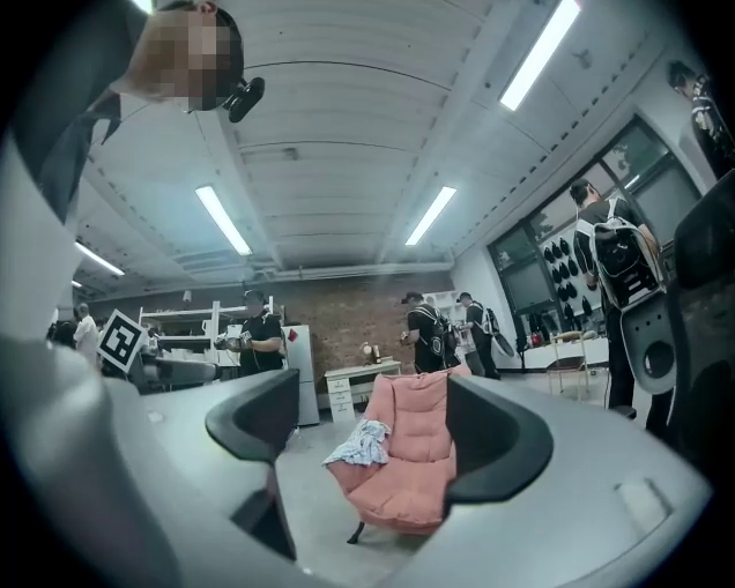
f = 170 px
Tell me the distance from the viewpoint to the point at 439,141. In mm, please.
1222
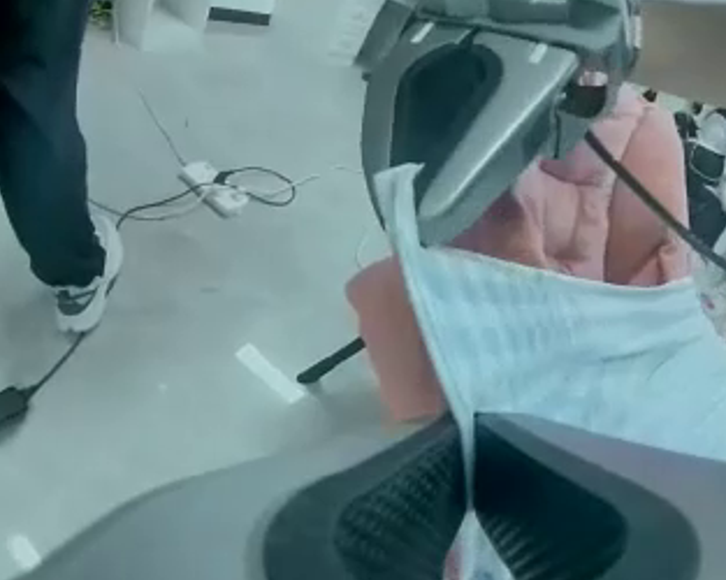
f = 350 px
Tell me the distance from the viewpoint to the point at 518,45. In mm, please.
106
